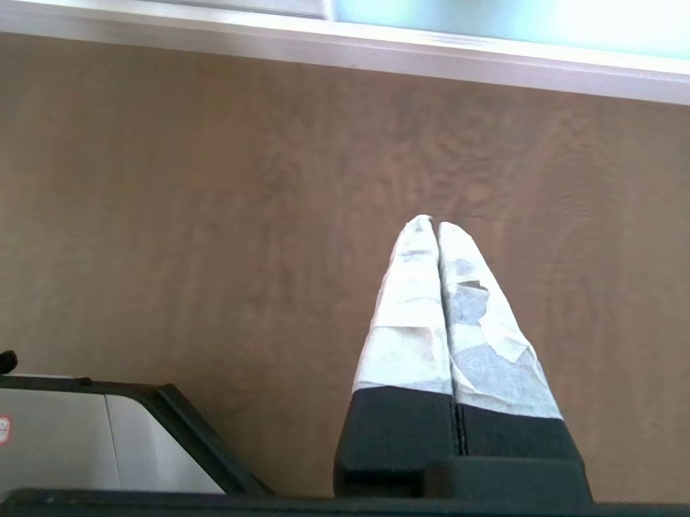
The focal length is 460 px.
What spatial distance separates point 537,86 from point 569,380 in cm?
46.4

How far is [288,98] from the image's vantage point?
74.3cm

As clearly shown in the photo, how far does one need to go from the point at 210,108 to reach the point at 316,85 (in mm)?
171

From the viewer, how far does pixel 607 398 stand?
63.7 centimetres

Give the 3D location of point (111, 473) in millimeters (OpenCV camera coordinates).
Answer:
(-204, 190, 422)

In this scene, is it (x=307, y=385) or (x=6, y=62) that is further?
(x=6, y=62)

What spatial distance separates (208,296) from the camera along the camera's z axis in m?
0.70

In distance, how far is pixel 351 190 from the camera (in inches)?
28.00

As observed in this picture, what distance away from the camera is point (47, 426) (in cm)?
42.4

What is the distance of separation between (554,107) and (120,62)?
70.2 centimetres

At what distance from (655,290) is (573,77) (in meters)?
0.35

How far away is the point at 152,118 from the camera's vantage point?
751 millimetres

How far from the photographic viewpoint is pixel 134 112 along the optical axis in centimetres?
75.4

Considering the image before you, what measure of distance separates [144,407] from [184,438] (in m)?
0.04

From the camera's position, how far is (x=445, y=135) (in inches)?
28.16

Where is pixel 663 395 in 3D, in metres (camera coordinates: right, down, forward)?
(0.473, 0.204, 0.632)

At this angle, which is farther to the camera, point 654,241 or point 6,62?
point 6,62

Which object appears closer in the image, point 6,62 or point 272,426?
point 272,426

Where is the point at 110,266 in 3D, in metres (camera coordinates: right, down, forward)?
(-0.345, 0.011, 0.715)

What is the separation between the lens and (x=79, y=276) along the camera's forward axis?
0.71 metres

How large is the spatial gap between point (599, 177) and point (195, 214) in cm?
62.9
